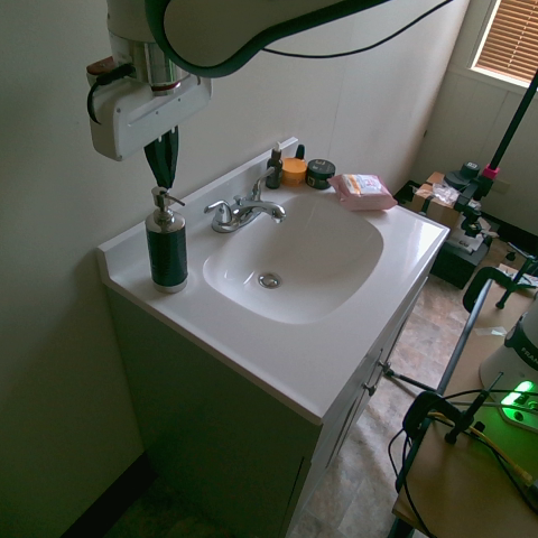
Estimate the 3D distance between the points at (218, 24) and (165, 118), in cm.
22.1
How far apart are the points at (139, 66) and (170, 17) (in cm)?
13.8
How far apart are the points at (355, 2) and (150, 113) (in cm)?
28.9
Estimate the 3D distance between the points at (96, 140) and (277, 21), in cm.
26.5
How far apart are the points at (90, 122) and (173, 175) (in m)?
0.161
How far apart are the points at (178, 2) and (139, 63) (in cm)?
14.5
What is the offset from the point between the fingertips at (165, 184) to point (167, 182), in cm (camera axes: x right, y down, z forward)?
0.8, 0.0, -1.6
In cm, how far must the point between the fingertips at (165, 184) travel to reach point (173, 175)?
2.2
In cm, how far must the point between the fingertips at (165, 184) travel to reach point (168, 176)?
2.4
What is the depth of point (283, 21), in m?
0.393
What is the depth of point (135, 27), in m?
0.475
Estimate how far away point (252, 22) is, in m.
0.391
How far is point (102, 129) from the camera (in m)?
0.509
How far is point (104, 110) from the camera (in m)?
0.495
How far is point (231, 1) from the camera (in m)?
0.378
